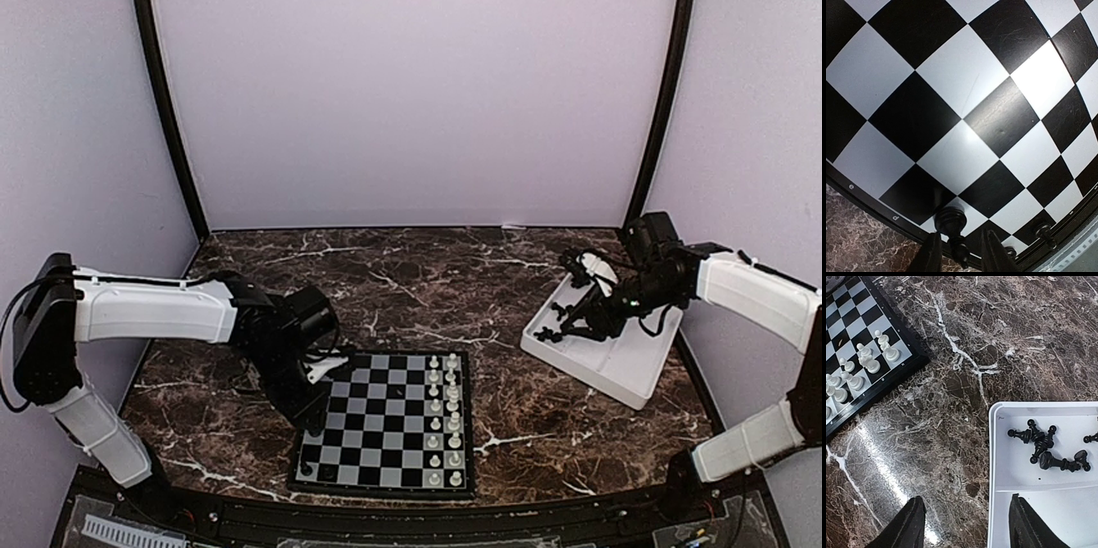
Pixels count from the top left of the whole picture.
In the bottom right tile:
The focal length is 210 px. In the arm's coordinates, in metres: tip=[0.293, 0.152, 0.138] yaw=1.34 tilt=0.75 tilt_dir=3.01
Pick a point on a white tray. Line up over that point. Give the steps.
White tray: pixel (1082, 518)
Where the gripper would land: (978, 483)
Gap right in the image ≈ 0.116 m
Gap up in the image ≈ -0.049 m
Image right, in the arm's axes = (cos(yaw), sin(yaw)) = (cos(1.34), sin(1.34)) = (0.229, 0.973)
Image up, in the arm's axes = (-sin(yaw), cos(yaw)) = (-0.973, 0.229)
Move = gap right × image right + gap up × image up = 0.116 × (0.229, 0.973) + (-0.049) × (-0.973, 0.229) = (0.074, 0.102) m
Target = tip + move = (0.293, 0.152) + (0.074, 0.102) = (0.367, 0.254) m
Length of the move = √(0.074² + 0.102²) = 0.126 m
Already lined up (within 0.02 m)? 0.126 ≥ 0.02, so no
